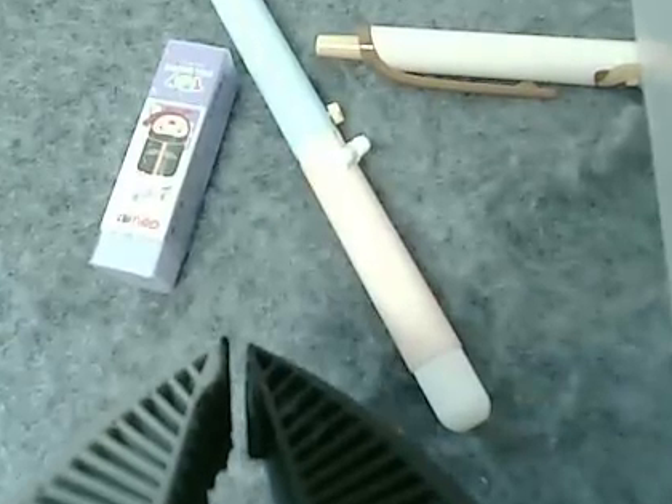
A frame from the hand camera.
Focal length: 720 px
The camera depth at the cream pen at (477, 55) is 16.1 cm.
Along the camera's viewing axis, the blue-and-cream pen at (333, 176) is 15.7 cm out.
Of point (500, 368) and point (28, 130), the more distant from the viewpoint is point (28, 130).
From where the picture was taken, point (56, 236) is about 17.1 cm away.
A string stretched from the cream pen at (477, 55) to the blue-and-cream pen at (333, 176) would measure 4.2 cm.
By my estimate, point (108, 328) is 16.4 cm from the camera.
In this photo, of point (629, 453) and point (135, 15), the more distant one is point (135, 15).
